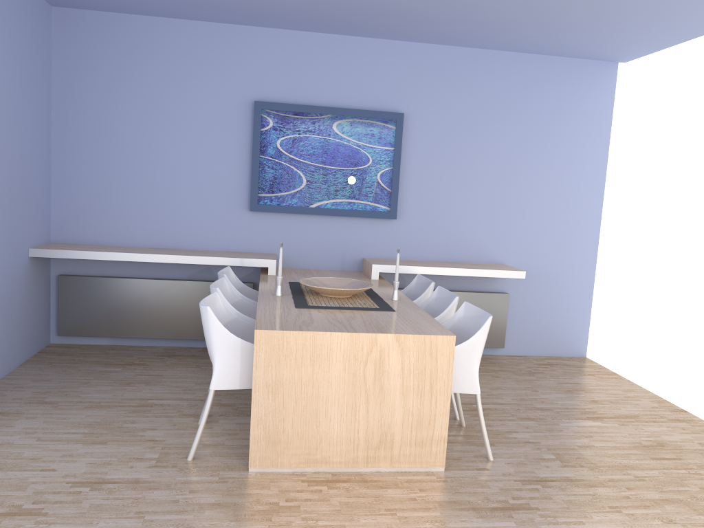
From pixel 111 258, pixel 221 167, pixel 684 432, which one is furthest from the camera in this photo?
pixel 221 167

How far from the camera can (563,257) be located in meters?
5.59

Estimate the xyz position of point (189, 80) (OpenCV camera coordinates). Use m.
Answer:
(-1.32, -1.49, 4.97)

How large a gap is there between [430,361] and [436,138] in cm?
275

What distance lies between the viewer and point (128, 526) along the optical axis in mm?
2479

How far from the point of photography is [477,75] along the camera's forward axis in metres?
5.27

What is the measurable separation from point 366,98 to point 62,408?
130 inches

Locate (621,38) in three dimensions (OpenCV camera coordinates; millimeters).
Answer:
(2063, -1726, 4672)

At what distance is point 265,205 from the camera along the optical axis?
5.10m

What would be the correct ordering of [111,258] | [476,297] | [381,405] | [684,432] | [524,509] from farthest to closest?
[476,297] → [111,258] → [684,432] → [381,405] → [524,509]

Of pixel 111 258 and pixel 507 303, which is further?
pixel 507 303

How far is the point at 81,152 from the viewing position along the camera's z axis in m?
4.92

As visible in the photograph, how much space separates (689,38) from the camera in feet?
15.0

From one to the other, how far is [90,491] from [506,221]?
13.1ft

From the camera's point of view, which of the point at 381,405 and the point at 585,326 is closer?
the point at 381,405

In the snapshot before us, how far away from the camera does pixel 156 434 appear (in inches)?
134

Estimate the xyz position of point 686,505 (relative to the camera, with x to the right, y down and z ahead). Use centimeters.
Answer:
(162, 117, 295)

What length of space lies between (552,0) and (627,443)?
9.19ft

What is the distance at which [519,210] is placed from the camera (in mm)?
5476

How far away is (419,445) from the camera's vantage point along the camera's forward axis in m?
3.12

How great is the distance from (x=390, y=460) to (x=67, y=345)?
3218mm

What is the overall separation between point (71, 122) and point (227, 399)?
103 inches

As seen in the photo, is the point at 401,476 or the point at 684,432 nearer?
the point at 401,476
